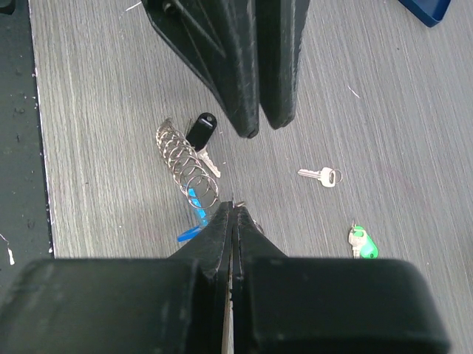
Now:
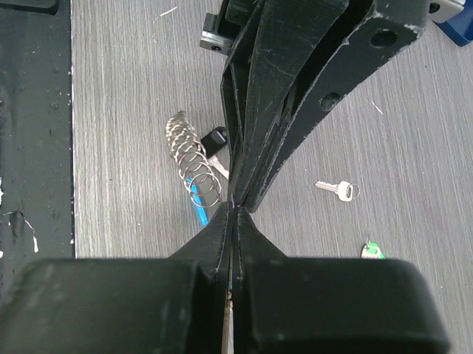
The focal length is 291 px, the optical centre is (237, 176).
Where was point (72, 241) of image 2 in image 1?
[51, 250]
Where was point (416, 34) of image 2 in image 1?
moved
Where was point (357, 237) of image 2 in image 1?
[343, 222]
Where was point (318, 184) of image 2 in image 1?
[300, 171]
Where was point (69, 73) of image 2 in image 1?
[33, 75]
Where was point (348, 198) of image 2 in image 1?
[331, 183]
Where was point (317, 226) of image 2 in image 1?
[302, 213]
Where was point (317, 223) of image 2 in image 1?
[302, 210]
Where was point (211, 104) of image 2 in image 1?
[186, 98]
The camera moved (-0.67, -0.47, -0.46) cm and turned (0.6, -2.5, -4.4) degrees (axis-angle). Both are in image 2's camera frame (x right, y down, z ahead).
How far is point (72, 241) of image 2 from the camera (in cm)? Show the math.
Same point in image 1: (51, 250)
Lens distortion: small
With the camera's turn undone = (51, 250) rotated by (-0.6, 2.5, 4.4) degrees = (63, 238)
Shift in x = 63 - 72 = -9 px, too small to triangulate
Depth by eye ~ 26.6 cm
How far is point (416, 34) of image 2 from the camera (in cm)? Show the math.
Same point in image 1: it moved, so can't triangulate
Depth by eye ~ 9.0 cm
